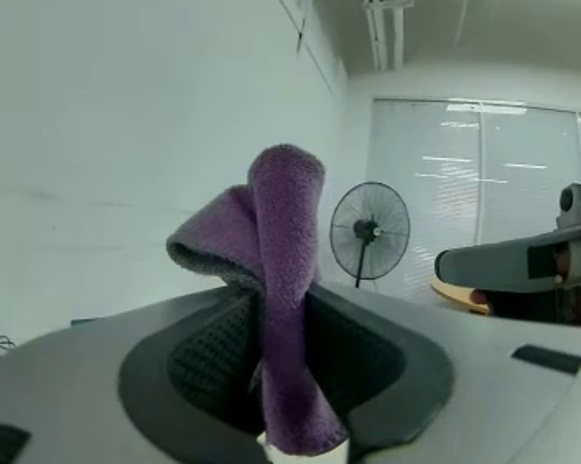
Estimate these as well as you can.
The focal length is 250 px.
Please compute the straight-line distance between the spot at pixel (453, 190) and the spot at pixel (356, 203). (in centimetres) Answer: 95 cm.
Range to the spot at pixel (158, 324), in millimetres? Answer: 78 mm.
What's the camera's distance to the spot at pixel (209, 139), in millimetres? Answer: 744 mm.
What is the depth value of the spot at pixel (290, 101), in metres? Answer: 1.16 m.
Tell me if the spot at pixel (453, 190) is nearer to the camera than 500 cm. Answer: Yes.
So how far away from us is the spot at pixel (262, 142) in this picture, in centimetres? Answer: 103 cm.
